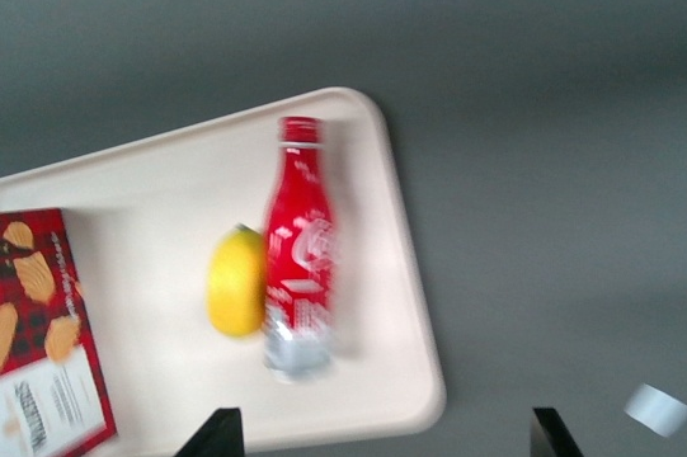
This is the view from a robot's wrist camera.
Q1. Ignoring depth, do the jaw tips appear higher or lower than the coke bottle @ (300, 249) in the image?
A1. Lower.

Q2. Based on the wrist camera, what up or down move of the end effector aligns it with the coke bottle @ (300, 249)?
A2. Up by 1.1 in.

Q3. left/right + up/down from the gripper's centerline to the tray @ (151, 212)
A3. Left by 8.2 in, up by 2.0 in.

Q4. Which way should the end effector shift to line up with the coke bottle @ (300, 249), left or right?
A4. Left.

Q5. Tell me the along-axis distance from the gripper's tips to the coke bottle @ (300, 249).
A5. 7.7 in.

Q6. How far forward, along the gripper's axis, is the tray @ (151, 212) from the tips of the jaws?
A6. 10.2 in.

